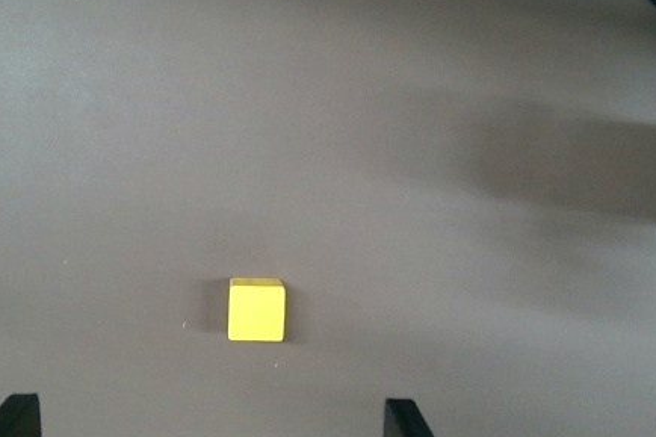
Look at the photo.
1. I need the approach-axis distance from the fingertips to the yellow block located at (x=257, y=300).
Around 13.9 in.
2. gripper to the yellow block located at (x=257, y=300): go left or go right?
Right.
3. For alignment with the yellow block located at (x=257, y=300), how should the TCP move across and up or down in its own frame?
Right by 0.6 in and down by 2.8 in.
